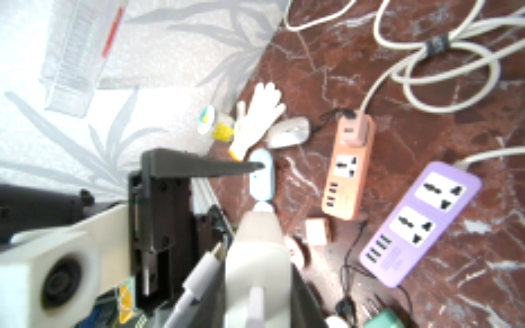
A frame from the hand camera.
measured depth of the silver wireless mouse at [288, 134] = 0.395 m.
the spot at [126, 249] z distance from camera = 0.129 m.
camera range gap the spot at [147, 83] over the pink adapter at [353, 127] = 0.228 m.
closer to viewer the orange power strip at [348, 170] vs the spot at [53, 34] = The orange power strip at [348, 170].
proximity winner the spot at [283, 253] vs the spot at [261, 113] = The spot at [283, 253].
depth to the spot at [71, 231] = 0.089 m.
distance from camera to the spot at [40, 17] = 0.342 m.
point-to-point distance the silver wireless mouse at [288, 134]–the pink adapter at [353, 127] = 0.154 m.
